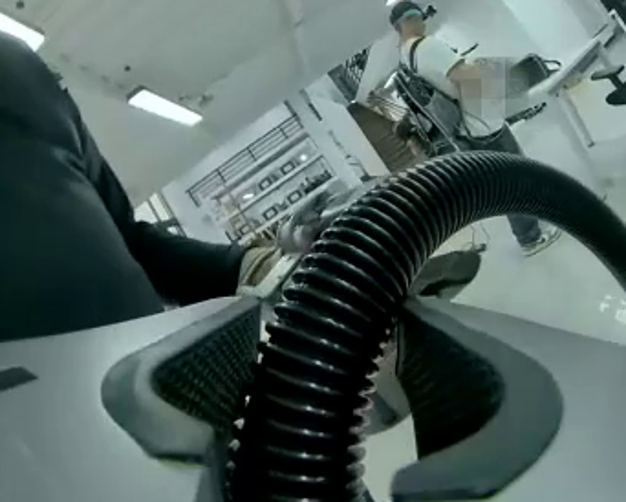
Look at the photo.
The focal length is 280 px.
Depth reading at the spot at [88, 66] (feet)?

5.5 ft

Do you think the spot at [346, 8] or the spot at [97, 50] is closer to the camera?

The spot at [97, 50]

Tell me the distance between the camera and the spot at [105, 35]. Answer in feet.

4.9 ft

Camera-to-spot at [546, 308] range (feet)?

3.5 ft

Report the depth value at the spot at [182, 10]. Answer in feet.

5.5 ft

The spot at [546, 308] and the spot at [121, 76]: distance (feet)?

12.0 ft

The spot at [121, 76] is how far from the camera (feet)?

6.7 ft

